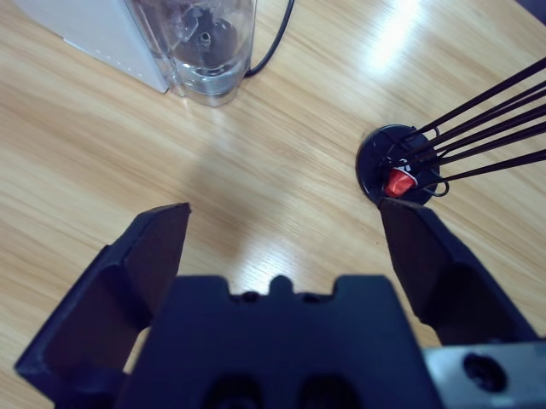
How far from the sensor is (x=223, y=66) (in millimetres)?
228

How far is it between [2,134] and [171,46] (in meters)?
0.219

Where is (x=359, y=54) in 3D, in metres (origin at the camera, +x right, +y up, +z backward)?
(0.102, 0.209, -0.324)

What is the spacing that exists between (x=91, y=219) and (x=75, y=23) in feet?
0.598

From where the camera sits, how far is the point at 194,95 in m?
0.270

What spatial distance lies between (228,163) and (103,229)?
149 millimetres

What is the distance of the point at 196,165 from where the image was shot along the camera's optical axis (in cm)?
28.5

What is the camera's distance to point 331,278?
11.97 inches

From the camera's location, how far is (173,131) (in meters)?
0.282

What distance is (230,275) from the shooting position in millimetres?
285

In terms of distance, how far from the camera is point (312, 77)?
0.312 meters

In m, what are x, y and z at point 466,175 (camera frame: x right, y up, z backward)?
(0.171, 0.038, -0.232)

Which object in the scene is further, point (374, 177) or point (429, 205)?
point (429, 205)

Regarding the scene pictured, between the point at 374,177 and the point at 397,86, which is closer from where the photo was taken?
the point at 374,177

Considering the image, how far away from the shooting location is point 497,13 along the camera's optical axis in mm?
367

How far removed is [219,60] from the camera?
0.218 metres

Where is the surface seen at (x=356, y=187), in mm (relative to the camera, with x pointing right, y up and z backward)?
(95, 36, -315)

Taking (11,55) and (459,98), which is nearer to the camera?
(11,55)

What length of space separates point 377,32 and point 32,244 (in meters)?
0.474

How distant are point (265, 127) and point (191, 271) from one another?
0.610ft

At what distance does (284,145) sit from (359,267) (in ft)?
0.571
